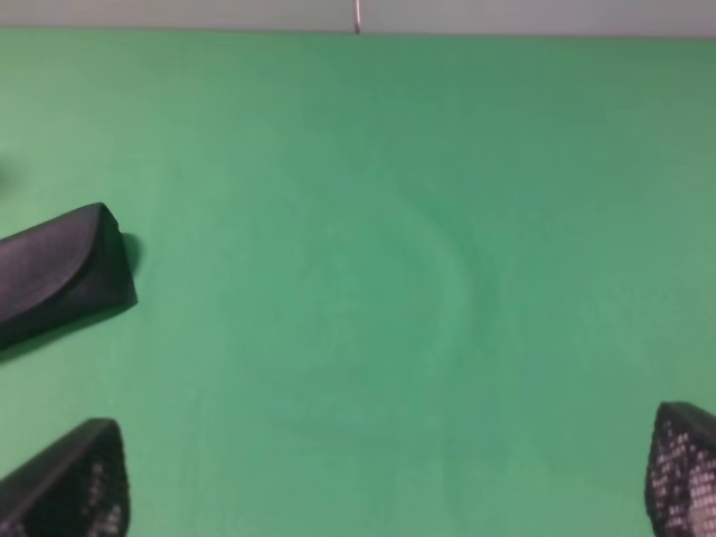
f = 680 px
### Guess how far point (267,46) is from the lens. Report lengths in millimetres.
around 651 mm

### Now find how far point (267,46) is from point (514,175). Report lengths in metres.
around 0.277 m

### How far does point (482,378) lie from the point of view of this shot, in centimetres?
around 41.4 cm

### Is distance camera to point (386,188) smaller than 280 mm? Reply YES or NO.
NO

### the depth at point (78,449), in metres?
around 0.086 m

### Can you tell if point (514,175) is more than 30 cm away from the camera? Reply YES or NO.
YES

